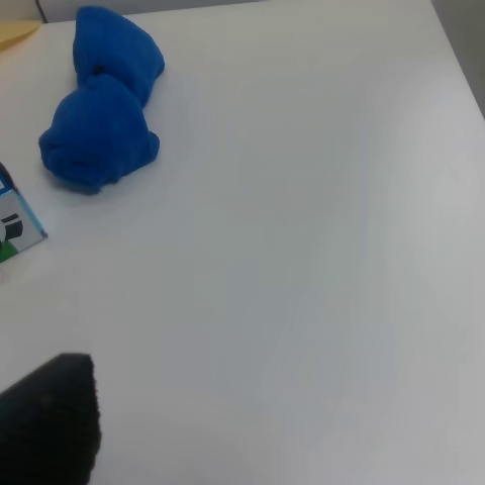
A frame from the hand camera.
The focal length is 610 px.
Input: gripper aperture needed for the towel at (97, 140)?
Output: about 8.4 centimeters
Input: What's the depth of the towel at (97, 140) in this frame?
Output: about 45.1 centimeters
